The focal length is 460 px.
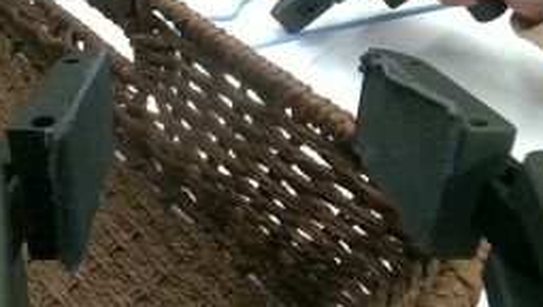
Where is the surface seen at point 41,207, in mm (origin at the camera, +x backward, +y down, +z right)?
(-78, 10, -41)

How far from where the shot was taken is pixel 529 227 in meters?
0.075

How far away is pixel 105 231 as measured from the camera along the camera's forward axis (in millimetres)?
227

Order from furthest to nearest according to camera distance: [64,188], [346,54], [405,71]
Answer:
[346,54], [405,71], [64,188]

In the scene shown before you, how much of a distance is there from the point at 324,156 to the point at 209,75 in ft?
0.181

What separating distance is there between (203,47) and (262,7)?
8.21 inches

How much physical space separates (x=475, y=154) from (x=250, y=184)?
0.116m

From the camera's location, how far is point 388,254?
162mm

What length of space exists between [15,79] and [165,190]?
124mm

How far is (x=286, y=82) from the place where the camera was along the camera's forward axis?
0.153 m

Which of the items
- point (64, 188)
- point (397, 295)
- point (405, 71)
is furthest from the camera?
point (397, 295)

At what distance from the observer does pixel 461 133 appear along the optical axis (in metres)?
0.083

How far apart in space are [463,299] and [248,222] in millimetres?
105

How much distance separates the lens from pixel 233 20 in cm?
34.7

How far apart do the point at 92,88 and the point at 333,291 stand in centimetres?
14.0

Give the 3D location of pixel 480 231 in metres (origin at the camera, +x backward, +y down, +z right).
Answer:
(-0.089, 0.014, 0.036)

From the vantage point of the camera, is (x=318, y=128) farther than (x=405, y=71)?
Yes

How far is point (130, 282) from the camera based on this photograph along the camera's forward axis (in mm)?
216

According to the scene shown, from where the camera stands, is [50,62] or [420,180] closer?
[420,180]

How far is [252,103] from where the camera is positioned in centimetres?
16.9

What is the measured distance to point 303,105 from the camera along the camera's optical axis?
15.1 cm

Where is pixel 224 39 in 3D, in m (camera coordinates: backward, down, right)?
(-0.162, -0.041, -0.017)
